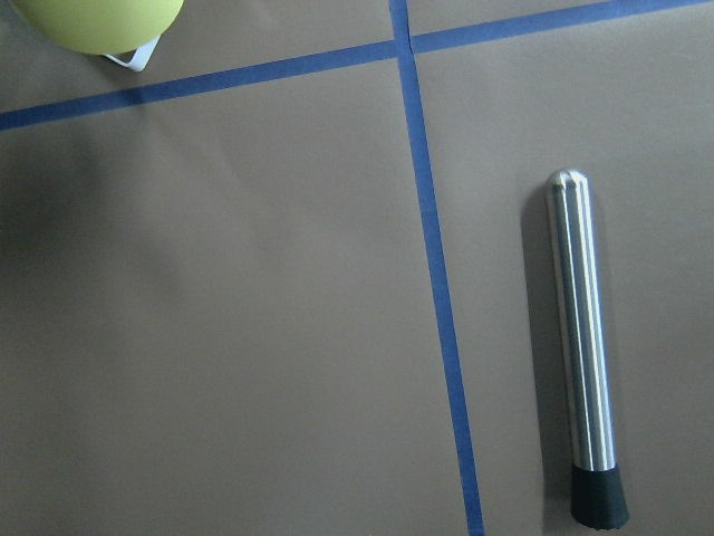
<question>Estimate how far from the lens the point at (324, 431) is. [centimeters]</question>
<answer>32.6 cm</answer>
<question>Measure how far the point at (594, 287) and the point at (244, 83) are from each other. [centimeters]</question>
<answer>23.2 cm</answer>
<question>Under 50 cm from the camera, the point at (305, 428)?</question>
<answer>yes</answer>
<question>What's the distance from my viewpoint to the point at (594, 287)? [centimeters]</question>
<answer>29.3 cm</answer>
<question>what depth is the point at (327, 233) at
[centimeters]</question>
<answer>31.1 cm</answer>
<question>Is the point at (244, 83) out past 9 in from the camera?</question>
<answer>yes</answer>
